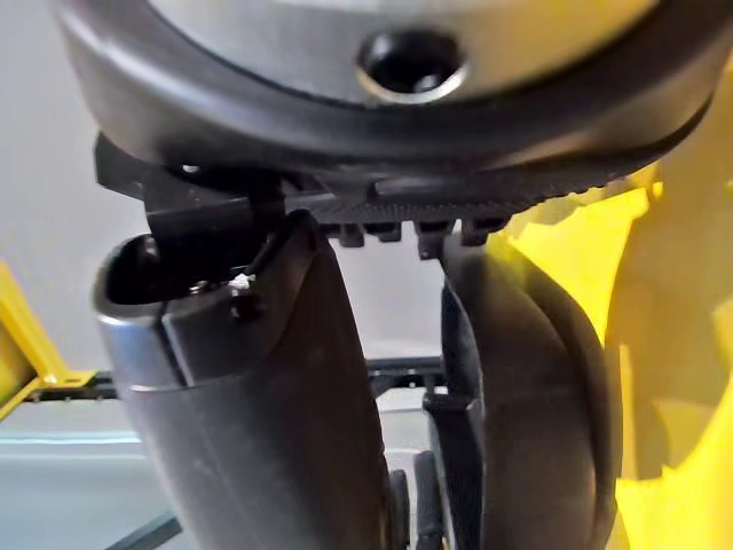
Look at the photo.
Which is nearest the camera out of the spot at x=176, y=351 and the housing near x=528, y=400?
the spot at x=176, y=351
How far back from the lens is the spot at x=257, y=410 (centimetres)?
6 centimetres
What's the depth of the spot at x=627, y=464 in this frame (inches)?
4 inches
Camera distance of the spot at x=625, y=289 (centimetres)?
11 centimetres
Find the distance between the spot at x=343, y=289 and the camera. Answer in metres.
0.09 metres
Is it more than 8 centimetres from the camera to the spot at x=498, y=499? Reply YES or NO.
YES
